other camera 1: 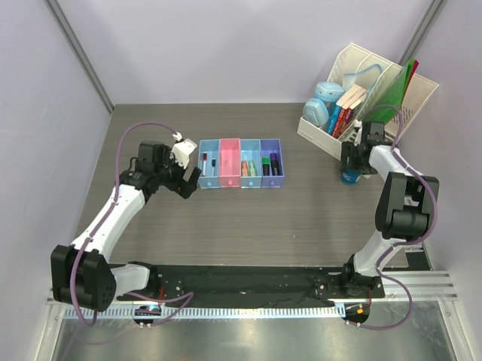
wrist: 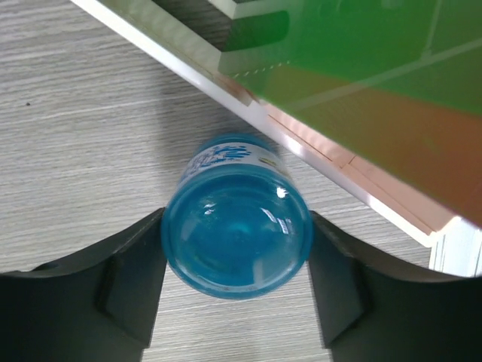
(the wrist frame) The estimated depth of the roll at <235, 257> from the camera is 4.7 inches.
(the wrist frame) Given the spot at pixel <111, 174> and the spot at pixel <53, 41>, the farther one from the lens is the spot at pixel <111, 174>.
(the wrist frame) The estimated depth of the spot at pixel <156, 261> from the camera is 4.7 inches.
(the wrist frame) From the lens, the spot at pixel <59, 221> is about 7.7 inches away.
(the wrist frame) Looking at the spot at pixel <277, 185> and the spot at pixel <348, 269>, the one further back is the spot at pixel <277, 185>.
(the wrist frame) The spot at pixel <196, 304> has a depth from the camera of 8.9 inches.
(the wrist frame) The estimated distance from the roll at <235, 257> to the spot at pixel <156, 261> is 1.3 inches.
